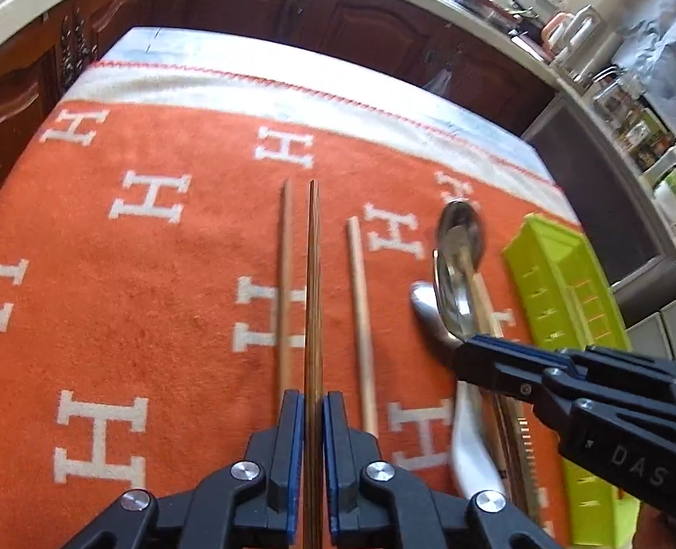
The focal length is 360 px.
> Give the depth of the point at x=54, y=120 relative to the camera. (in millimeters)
Roughly 203 millimeters.
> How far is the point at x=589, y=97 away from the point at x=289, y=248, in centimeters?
Roughly 120.2 centimeters.
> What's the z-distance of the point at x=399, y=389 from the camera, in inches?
Roughly 7.9 inches.
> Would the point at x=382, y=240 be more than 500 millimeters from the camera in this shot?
No.
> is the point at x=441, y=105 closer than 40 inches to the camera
Yes.
